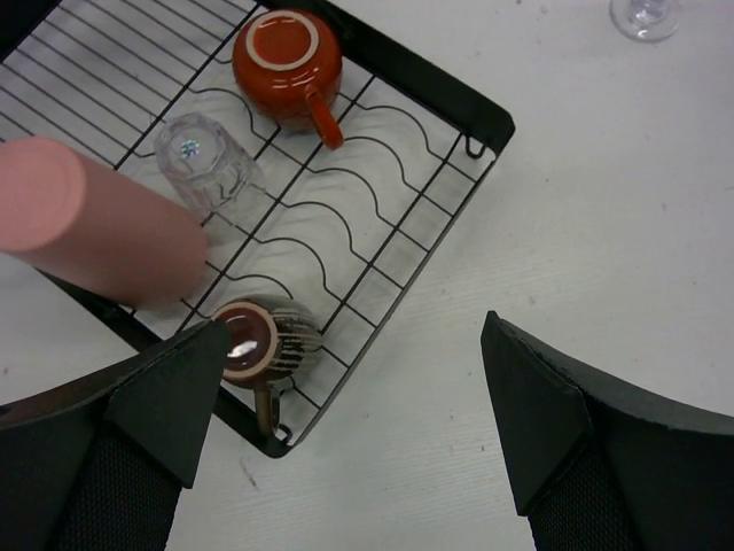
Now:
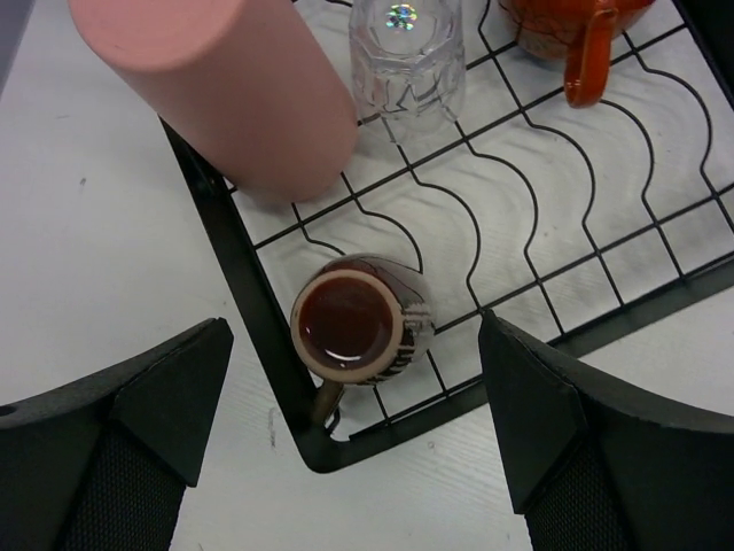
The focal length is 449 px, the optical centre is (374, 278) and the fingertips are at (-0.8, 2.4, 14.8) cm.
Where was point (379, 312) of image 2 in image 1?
[256, 321]
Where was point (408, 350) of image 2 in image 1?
[289, 336]
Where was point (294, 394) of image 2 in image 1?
[249, 430]
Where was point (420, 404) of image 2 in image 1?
[337, 387]
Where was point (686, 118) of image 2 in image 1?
[407, 125]
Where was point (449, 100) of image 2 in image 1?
[251, 181]
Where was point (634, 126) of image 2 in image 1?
[378, 144]
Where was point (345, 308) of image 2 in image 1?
[235, 329]
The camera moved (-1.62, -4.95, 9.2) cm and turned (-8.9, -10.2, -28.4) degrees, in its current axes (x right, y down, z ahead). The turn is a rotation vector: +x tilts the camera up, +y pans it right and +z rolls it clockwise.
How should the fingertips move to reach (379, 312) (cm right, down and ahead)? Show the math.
In image 1: (256, 321)
Lens distortion: small
With the camera's turn undone = (256, 321) rotated by (8.9, 10.2, 28.4) degrees = (346, 213)
Disparity in y = 213 - 312 = -99 px
Pixels from centre = 213 - 278 = -65 px
Depth = (focal length · move down - pixels from centre · move ahead) / disparity = (449 · (-4.95) - (-65) · 9.2) / (-99) = (-2222.55 - (-598)) / (-99) = -1624.55 / (-99) = 16.4 cm
Right of the camera = (x - centre x) · depth / focal length = (379 - 374) · 16.4 / 449 = 0.2 cm
Down from the camera = (y - centre y) · depth / focal length = (312 - 278) · 16.4 / 449 = 1.2 cm
From the fingertips = (right, down, depth) - fingertips = (0.2, 1.2, 16.4) - (-0.8, 2.4, 14.8) = (1.0, -1.2, 1.6) cm
Between the fingers? no
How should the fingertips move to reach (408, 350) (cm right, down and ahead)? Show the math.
In image 1: (289, 336)
Lens distortion: small
With the camera's turn undone = (289, 336) rotated by (8.9, 10.2, 28.4) degrees = (367, 241)
Disparity in y = 241 - 350 = -109 px
Pixels from centre = 241 - 278 = -37 px
Depth = (focal length · move down - pixels from centre · move ahead) / disparity = (449 · (-4.95) - (-37) · 9.2) / (-109) = (-2222.55 - (-340.4)) / (-109) = -1882.15 / (-109) = 17.3 cm
Right of the camera = (x - centre x) · depth / focal length = (408 - 374) · 17.3 / 449 = 1.3 cm
Down from the camera = (y - centre y) · depth / focal length = (350 - 278) · 17.3 / 449 = 2.8 cm
From the fingertips = (right, down, depth) - fingertips = (1.3, 2.8, 17.3) - (-0.8, 2.4, 14.8) = (2.1, 0.4, 2.5) cm
Between the fingers? no
